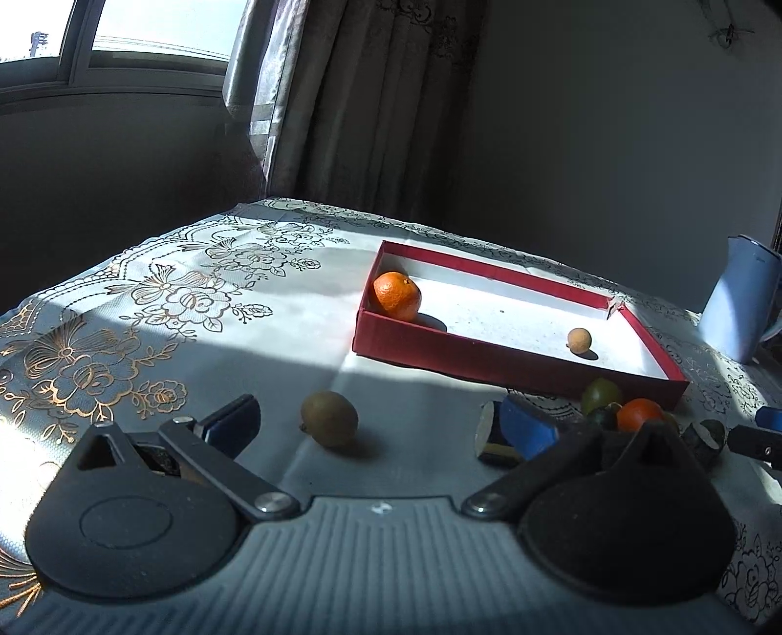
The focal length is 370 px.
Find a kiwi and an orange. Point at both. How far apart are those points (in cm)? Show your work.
Kiwi: at (329, 418), depth: about 16.8 cm
Orange: at (397, 296), depth: about 28.2 cm
Difference in the image plane: about 7.3 cm
Depth difference = 28.2 - 16.8 = 11.4 cm
Distance = sqrt(difference in the image plane^2 + depth difference^2) = sqrt(7.3^2 + 11.4^2) = 13.5 cm
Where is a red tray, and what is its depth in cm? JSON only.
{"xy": [513, 364], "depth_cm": 24.3}
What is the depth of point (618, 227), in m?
1.116
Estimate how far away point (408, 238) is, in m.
0.560
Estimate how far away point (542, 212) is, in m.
1.227
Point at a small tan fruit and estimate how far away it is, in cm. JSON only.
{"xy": [579, 338], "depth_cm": 31.5}
